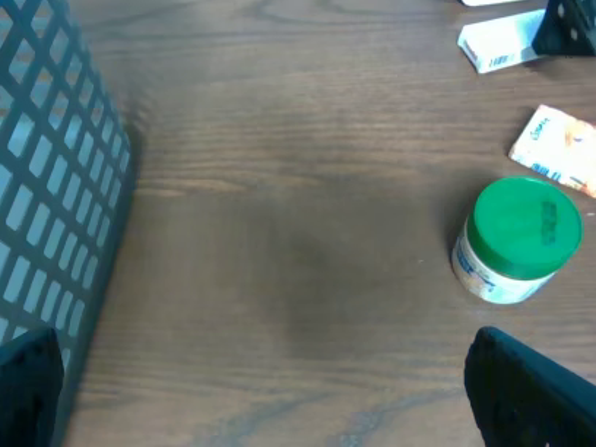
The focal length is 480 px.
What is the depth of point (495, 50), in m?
0.462
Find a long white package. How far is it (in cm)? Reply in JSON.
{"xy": [495, 40], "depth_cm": 47.0}
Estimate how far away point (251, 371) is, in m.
0.369
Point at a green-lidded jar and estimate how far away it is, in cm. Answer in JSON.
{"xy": [517, 241], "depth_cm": 30.3}
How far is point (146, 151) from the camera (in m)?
0.493
